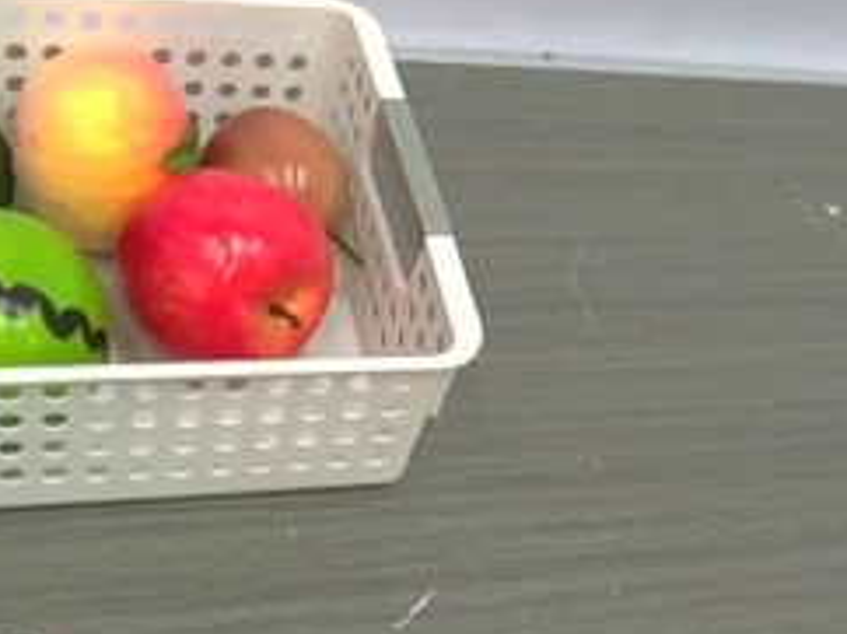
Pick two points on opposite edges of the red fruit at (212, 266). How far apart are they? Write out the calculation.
Physical size ≈ 7.9 cm
Endpoints: (120, 266), (334, 266)
Apparent size = 334 − 120 = 214 px
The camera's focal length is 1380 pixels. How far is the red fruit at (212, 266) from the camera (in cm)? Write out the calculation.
Depth = focal length × physical size / apparent size = 1380 × 7.9 / 214 = 50.9 cm
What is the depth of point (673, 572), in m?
0.557
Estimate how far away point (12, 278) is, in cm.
45.6
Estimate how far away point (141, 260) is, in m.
0.507
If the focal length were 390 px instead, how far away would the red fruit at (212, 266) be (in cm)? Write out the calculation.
Depth = focal length × physical size / apparent size = 390 × 7.9 / 214 = 14.4 cm
